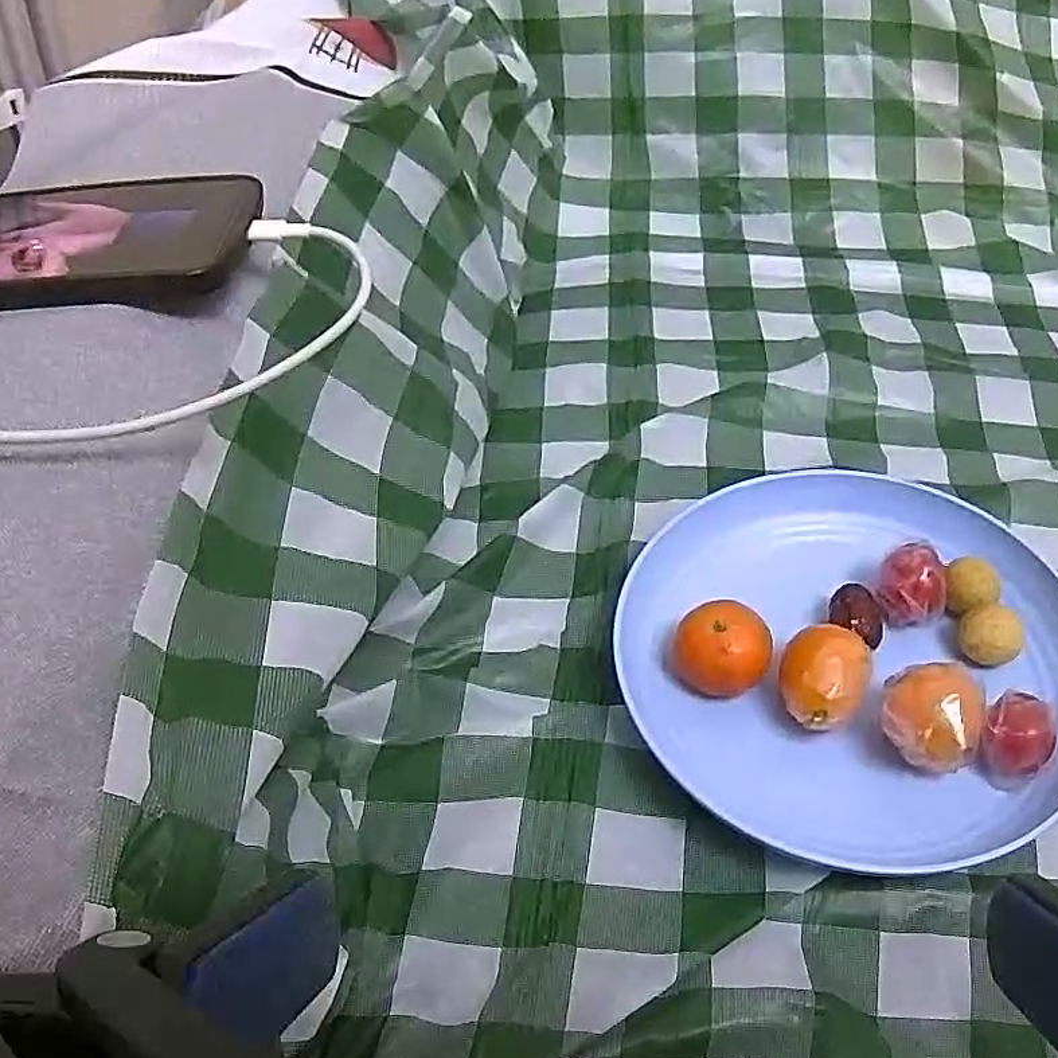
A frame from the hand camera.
(1) In the camera image, which way does the gripper travel when it goes straight from the small orange @ [725, 647] over to the black smartphone: right or left?
A. right
B. left
Solution: B.
(2) Would the black smartphone have to shift left in the image to move horizontally toward the small orange @ [725, 647]?
A. yes
B. no
Solution: B.
